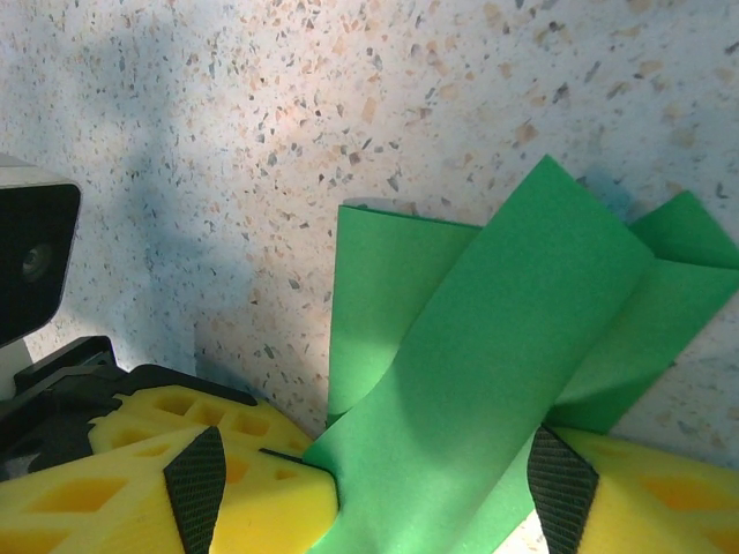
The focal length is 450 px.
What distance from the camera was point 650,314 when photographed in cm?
7.4

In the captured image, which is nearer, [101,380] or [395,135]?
[395,135]

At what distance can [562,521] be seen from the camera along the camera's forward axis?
80 mm

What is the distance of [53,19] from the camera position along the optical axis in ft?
0.613

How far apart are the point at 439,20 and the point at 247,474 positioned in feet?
0.363

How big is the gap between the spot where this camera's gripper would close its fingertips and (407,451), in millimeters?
11

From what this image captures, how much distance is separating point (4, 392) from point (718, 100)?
0.600 ft

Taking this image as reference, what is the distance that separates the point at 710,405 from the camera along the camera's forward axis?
7.4 cm

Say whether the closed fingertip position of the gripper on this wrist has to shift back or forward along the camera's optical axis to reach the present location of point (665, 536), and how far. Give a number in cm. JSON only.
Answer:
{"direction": "back", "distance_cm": 3.9}

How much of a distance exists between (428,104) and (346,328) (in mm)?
57

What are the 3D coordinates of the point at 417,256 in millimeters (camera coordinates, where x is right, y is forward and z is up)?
(10, 99, 5)

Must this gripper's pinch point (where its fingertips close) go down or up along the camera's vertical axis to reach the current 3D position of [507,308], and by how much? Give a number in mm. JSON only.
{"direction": "up", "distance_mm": 30}

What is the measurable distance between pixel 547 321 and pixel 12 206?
0.371 feet

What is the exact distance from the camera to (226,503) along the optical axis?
10.0 cm

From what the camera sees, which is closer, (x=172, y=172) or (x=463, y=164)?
(x=463, y=164)

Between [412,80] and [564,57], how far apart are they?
3.0cm

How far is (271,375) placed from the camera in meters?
0.143

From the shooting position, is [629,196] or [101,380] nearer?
[629,196]

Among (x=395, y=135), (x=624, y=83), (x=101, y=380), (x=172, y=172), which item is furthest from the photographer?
(x=172, y=172)

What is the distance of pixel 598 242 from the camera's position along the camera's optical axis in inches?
2.76

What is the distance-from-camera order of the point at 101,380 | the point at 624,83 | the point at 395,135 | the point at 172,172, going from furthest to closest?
the point at 172,172
the point at 101,380
the point at 395,135
the point at 624,83

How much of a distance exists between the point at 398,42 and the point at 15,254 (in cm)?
9.9

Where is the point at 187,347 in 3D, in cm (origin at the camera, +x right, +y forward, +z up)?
(-7.0, 17.1, -2.5)

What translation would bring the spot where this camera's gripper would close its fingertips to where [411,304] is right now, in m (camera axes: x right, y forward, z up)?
(0.008, 0.009, 0.030)

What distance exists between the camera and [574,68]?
3.02 inches

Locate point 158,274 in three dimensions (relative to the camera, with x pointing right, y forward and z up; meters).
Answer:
(-0.082, 0.174, 0.003)

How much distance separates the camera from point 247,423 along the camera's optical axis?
0.134 m
